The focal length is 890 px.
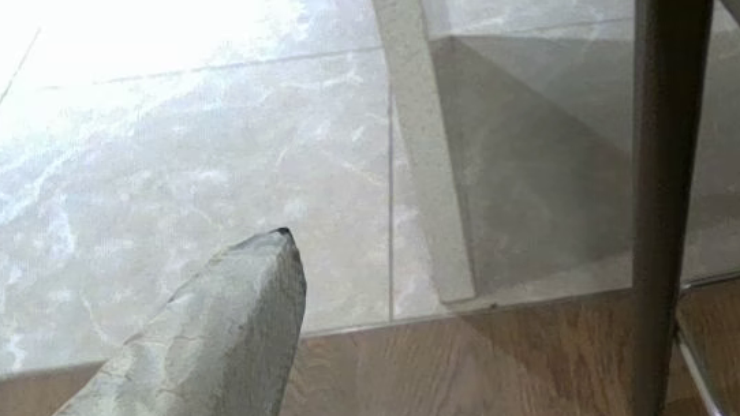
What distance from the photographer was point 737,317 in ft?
2.93

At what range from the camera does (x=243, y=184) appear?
1.23 m

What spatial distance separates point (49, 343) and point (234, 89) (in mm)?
497

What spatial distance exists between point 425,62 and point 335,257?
34.1 cm

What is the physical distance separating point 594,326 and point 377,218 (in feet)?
1.06

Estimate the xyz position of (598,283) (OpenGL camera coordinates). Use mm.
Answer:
(258, -84, -974)

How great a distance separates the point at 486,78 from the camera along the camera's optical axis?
1.33m

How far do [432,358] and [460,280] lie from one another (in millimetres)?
95

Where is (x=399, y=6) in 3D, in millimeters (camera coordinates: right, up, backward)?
(30, 171, -791)

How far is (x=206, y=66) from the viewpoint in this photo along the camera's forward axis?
1466mm

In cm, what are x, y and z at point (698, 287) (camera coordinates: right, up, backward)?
(36.5, -8.6, -93.6)

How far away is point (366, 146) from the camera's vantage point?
1.24 metres

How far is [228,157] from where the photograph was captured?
1280mm

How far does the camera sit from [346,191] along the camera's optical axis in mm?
1182

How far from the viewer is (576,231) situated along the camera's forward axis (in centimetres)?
104.6

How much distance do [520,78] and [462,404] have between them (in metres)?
0.59

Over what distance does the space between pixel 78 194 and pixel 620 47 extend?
0.79 meters

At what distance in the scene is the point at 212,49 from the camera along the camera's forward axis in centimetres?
150.6
